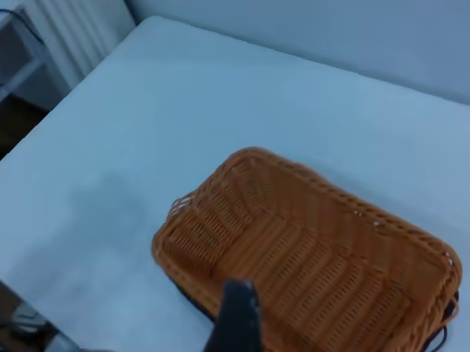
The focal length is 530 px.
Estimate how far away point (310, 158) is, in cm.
79.7
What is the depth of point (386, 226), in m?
0.553
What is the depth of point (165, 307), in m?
0.723
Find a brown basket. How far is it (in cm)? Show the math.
Position in the image: (322, 263)
Edge pixels: (173, 205), (426, 343)
Size in the image = √((426 - 173)² + (343 - 205)²) = 288 px
Actual size ≈ 33.7 cm
Distance from the camera = focal length · actual size / size in the image = 530 · 33.7 / 288 = 62.0 cm
